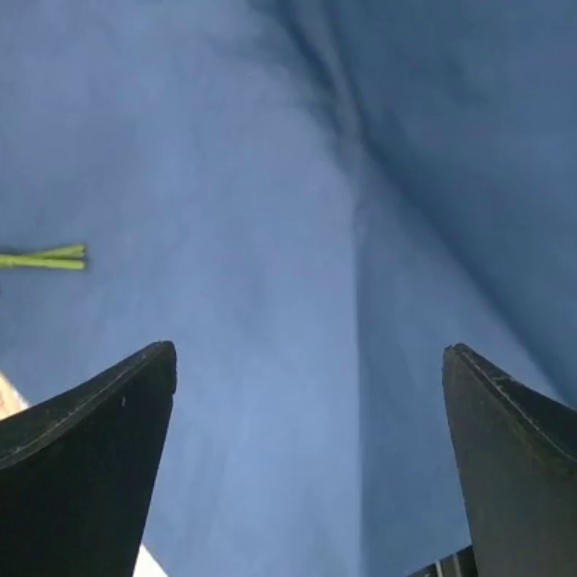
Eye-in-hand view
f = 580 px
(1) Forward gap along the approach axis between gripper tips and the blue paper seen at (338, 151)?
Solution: 20.7 cm.
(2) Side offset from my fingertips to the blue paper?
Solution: 1.1 cm to the right.
